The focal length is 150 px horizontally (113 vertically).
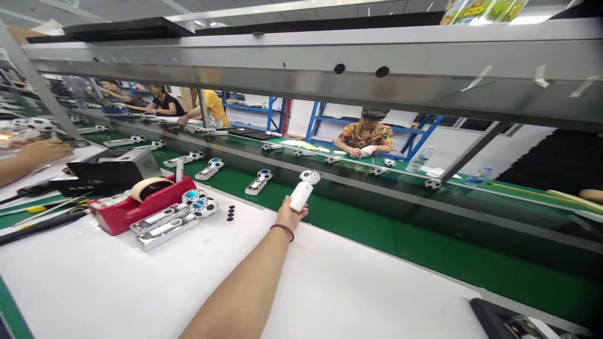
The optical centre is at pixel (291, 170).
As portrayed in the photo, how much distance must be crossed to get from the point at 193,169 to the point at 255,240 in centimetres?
60.8

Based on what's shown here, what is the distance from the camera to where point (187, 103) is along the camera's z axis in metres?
5.003

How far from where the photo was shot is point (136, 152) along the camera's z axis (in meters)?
0.470

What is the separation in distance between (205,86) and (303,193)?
1489 mm

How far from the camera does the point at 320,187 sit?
4.823 feet

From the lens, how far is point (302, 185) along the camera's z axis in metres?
0.439

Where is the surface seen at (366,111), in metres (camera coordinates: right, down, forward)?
(0.539, -0.566, 1.066)

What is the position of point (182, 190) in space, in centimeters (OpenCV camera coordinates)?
(-32.2, 7.8, 43.7)

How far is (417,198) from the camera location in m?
0.663

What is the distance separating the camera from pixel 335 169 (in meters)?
1.389

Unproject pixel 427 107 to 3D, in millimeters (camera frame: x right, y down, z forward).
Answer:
(689, -426, 753)

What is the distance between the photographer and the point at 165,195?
39.8cm

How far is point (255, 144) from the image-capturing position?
141.1 centimetres

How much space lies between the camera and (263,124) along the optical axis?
12.738ft
